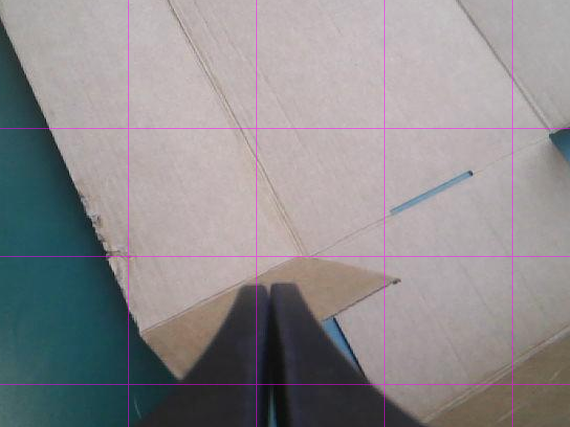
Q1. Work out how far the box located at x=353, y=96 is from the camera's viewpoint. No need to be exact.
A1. 0.32 meters

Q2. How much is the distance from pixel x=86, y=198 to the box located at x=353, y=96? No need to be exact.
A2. 0.17 meters

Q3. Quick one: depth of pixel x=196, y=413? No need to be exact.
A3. 0.07 meters

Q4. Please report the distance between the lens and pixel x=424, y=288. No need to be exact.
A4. 0.29 meters

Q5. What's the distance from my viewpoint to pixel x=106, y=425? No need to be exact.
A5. 0.26 meters

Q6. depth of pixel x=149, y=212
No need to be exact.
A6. 0.27 meters

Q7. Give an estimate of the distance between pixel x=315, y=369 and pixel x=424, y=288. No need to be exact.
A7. 0.22 meters

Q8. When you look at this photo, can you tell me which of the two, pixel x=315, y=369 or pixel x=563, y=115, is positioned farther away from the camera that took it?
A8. pixel x=563, y=115

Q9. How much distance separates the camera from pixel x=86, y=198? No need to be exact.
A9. 0.27 meters

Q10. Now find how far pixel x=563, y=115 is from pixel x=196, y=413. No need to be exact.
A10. 0.33 meters

